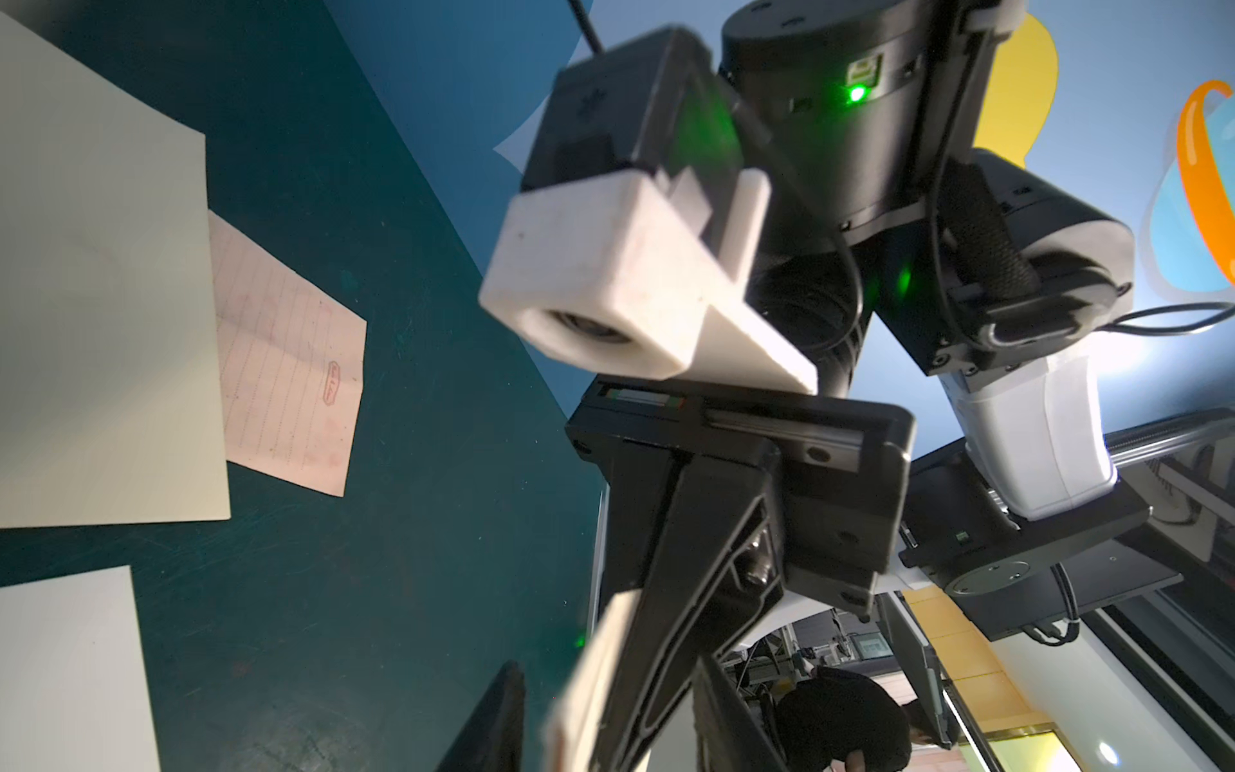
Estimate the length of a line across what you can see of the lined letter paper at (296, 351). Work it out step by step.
Real span ≈ 9.1 cm
Endpoints: (218, 357), (364, 347)
Apparent span = √((364 − 218)² + (357 − 347)²) = 146 px
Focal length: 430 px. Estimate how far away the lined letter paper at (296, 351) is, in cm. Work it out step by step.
Depth = focal length × real span ÷ apparent span = 430 × 9.1 ÷ 146 = 26.8 cm
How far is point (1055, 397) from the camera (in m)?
0.20
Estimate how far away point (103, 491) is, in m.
0.17
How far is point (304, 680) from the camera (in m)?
0.21
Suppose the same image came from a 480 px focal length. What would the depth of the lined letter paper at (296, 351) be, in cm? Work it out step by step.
Depth = focal length × real span ÷ apparent span = 480 × 9.1 ÷ 146 = 29.9 cm
